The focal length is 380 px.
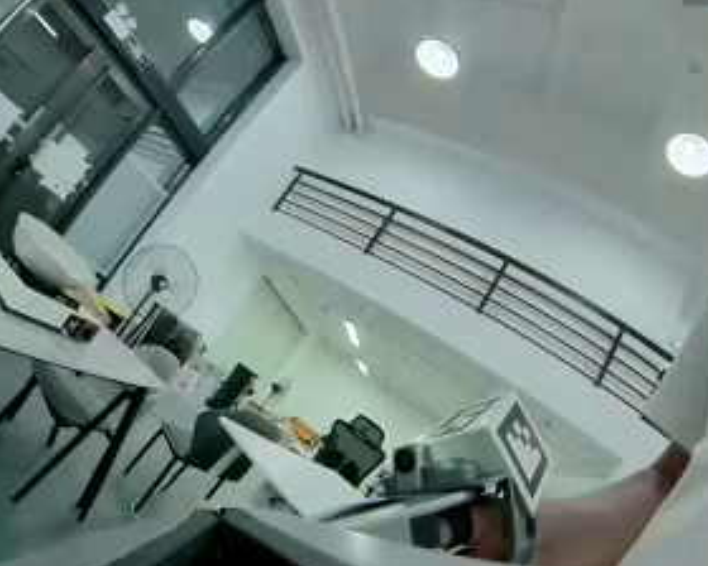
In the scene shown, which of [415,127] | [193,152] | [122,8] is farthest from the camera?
[415,127]

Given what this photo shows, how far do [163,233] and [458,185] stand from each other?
3886 millimetres

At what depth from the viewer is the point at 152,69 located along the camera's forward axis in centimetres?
325.8

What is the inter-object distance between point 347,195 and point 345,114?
142.8 cm

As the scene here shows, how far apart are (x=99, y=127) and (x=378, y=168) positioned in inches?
148.40

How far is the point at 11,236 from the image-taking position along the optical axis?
2.553 metres

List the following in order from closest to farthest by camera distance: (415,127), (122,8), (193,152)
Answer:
(122,8) → (193,152) → (415,127)

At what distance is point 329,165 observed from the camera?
5.796 m

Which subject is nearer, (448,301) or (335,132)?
(448,301)

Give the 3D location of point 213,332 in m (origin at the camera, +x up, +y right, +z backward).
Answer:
(-0.761, -2.165, -5.685)

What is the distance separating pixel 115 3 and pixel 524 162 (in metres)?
5.112

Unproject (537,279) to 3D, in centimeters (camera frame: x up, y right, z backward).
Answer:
(7.3, 216.7, -468.2)

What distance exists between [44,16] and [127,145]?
1478 millimetres

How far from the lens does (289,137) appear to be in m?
5.296

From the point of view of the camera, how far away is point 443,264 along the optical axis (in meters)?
4.883

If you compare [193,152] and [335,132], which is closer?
[193,152]

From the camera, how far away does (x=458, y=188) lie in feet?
17.653

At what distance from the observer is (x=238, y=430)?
140.0 cm

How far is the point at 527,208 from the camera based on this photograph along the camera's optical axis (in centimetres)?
516.3

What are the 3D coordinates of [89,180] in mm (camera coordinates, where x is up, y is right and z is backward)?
(1113, -2502, -3130)

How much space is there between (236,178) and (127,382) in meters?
4.185

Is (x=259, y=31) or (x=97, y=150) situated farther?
(x=259, y=31)

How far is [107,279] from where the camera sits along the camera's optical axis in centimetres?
375.2
